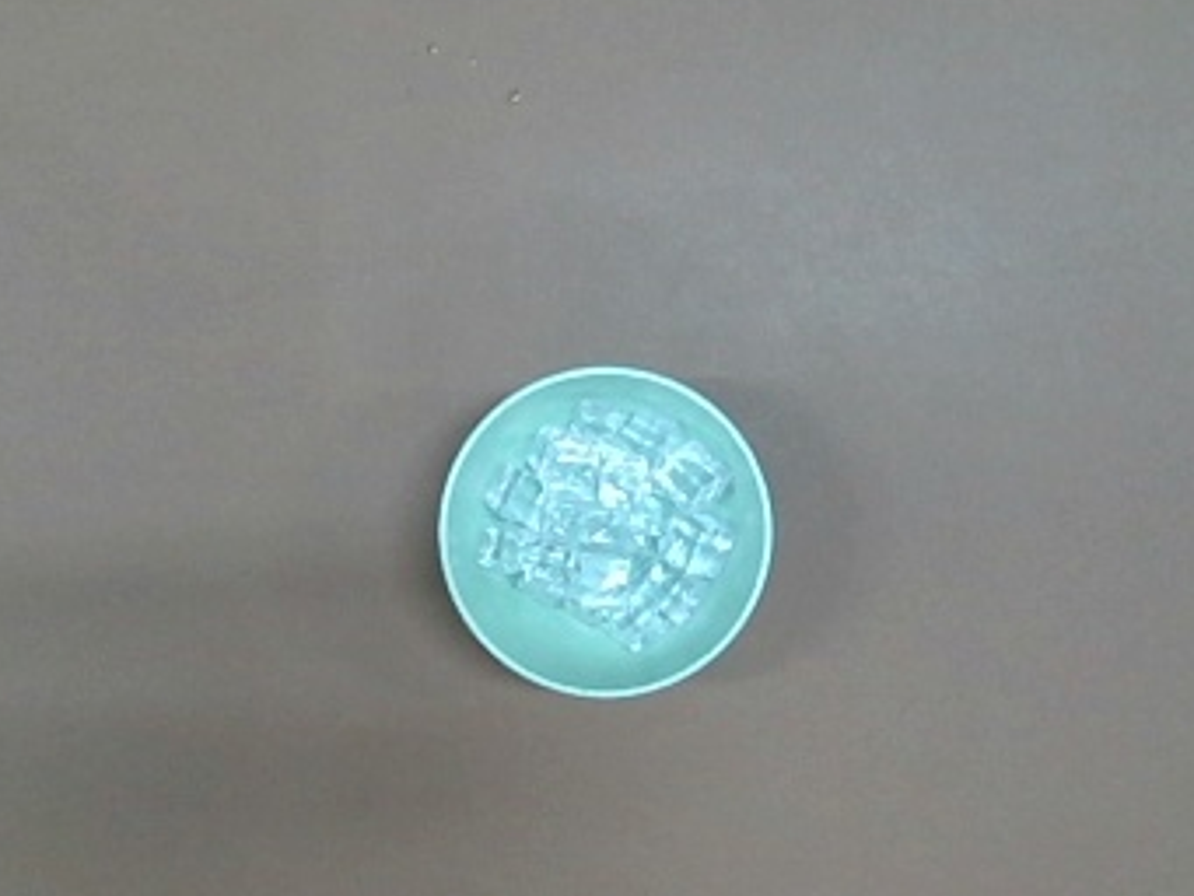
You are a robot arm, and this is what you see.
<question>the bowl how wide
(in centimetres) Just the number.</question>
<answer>13.7</answer>
